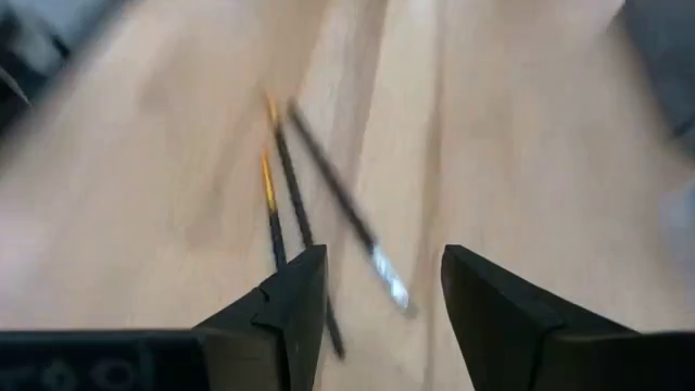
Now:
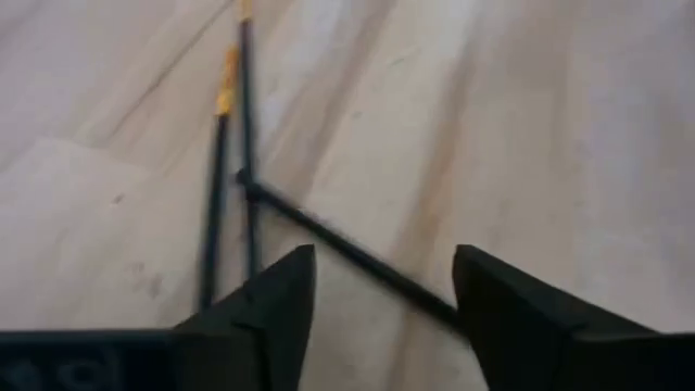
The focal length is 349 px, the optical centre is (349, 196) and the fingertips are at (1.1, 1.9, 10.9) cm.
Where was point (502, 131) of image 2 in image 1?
[472, 171]
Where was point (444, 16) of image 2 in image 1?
[414, 82]
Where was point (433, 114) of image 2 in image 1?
[421, 167]
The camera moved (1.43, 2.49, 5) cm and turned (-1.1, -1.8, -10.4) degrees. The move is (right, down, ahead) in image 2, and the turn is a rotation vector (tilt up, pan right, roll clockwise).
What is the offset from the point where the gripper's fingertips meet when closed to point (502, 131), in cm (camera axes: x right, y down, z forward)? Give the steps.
In image 1: (472, 171)
Lens distortion: small
Corrected for the turn = (472, 171) rotated by (1.1, 1.8, 10.4) degrees = (488, 188)
Shift in y = 188 - 131 = 57 px
Pixels from centre = 188 - 196 = -8 px
Depth = (focal length * move down - pixels from centre * move ahead) / shift = (349 * 2.49 - (-8) * 5) / 57 = (869.01 - (-40)) / 57 = 909.01 / 57 = 15.9 cm
Right of the camera = (x - centre x) * depth / focal length = (502 - 349) * 15.9 / 349 = 7.0 cm
Down from the camera = (y - centre y) * depth / focal length = (131 - 196) * 15.9 / 349 = -3.0 cm
Offset = (right, down, depth) - fingertips = (7.0, -3.0, 15.9) - (1.1, 1.9, 10.9) = (5.9, -4.9, 5.0) cm
Between the fingers? no
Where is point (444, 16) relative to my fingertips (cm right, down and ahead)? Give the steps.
In image 1: (414, 82)
Lens distortion: small
Corrected for the turn = (414, 82) rotated by (1.1, 1.8, 10.4) degrees = (446, 89)
Shift in y = 89 - 16 = 73 px
Pixels from centre = 89 - 196 = -107 px
Depth = (focal length * move down - pixels from centre * move ahead) / shift = (349 * 2.49 - (-107) * 5) / 73 = (869.01 - (-535)) / 73 = 1404.01 / 73 = 19.2 cm
Right of the camera = (x - centre x) * depth / focal length = (444 - 349) * 19.2 / 349 = 5.2 cm
Down from the camera = (y - centre y) * depth / focal length = (16 - 196) * 19.2 / 349 = -9.9 cm
Offset = (right, down, depth) - fingertips = (5.2, -9.9, 19.2) - (1.1, 1.9, 10.9) = (4.1, -11.8, 8.3) cm
Between the fingers? no
